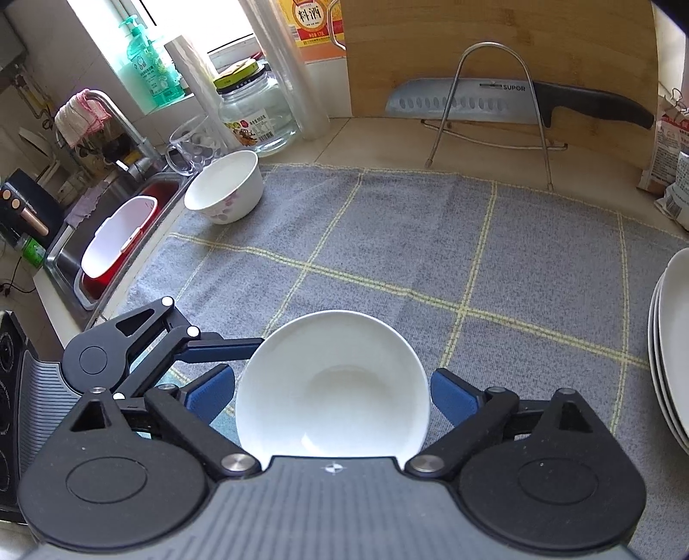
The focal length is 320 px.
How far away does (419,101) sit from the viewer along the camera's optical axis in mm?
293

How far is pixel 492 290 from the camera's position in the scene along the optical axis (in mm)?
242

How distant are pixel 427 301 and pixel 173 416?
220 mm

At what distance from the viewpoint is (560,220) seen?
0.250 m

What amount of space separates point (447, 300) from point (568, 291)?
0.109 m

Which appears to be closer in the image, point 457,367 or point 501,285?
point 457,367

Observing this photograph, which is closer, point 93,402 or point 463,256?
point 93,402

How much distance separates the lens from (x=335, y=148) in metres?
0.422

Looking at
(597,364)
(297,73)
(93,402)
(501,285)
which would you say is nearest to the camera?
(93,402)

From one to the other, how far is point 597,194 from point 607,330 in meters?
0.166

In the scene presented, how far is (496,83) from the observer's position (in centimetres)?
23.0

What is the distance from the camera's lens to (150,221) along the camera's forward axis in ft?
1.656

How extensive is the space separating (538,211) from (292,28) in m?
0.420

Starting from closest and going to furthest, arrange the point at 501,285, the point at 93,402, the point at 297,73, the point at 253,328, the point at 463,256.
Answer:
the point at 93,402 → the point at 501,285 → the point at 463,256 → the point at 253,328 → the point at 297,73

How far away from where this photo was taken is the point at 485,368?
213 millimetres

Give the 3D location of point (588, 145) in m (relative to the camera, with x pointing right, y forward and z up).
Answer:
(0.256, 0.219, 0.150)

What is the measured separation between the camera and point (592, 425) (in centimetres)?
5.9

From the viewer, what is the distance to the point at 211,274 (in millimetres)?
359

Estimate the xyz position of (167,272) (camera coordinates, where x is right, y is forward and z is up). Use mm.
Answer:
(-224, 394, 31)

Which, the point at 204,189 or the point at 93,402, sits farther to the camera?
the point at 204,189

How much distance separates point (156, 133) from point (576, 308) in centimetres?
98.3

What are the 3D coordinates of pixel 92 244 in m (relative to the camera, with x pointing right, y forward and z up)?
(-0.530, 0.554, 0.112)

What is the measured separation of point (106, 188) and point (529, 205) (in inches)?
44.29
